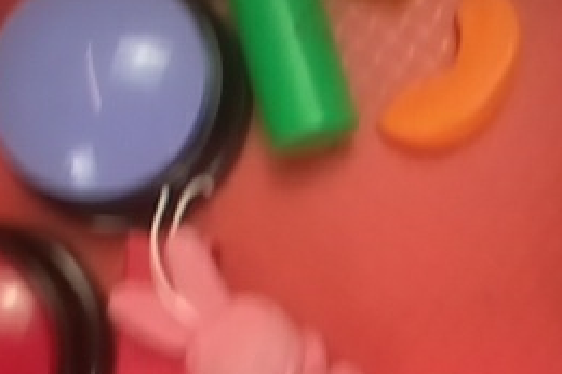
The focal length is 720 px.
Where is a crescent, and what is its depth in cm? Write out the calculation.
Location: (455, 72)
Edges: (412, 149), (513, 4)
Size in pixels = sqrt((513 - 412)**2 + (149 - 4)**2) = 177 px
Physical size ~ 5.9 cm
Distance = focal length * physical size / size in pixels = 720 * 5.9 / 177 = 24.0 cm
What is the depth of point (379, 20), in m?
0.246
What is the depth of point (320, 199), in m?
0.242
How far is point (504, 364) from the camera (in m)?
0.238
